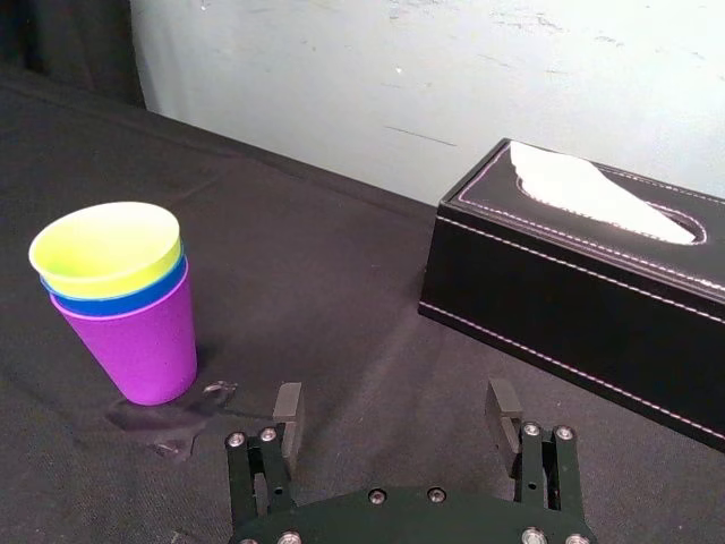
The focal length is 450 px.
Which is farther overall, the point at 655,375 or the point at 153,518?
the point at 655,375

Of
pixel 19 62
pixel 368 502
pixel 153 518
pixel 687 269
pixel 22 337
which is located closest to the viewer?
pixel 368 502

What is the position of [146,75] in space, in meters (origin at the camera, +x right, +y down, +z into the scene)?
(-0.481, -0.446, 0.966)

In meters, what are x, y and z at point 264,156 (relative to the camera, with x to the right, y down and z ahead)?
(-0.117, -0.139, 0.508)

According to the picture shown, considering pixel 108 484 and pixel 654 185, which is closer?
pixel 108 484

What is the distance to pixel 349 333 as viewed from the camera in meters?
0.312

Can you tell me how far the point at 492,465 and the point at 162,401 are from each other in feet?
0.627

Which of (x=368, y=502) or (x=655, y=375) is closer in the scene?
(x=368, y=502)

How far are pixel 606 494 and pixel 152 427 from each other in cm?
25.0

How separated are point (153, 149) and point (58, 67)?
18.87 inches

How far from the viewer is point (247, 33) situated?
0.769m

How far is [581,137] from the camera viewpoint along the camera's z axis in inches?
22.75

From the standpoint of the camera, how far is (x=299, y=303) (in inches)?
13.07

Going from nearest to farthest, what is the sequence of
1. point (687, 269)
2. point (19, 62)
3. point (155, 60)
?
point (687, 269) < point (19, 62) < point (155, 60)

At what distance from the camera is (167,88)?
955 mm

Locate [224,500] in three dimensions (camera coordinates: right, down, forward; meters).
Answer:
(-0.071, 0.111, 0.221)

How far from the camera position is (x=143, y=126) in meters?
0.553

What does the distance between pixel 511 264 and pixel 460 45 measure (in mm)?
449

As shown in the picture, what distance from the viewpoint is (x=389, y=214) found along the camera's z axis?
0.432m

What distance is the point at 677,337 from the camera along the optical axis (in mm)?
236

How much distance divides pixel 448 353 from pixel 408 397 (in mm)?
48

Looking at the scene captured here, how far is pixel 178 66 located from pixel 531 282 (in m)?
0.907

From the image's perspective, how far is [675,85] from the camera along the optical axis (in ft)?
1.633
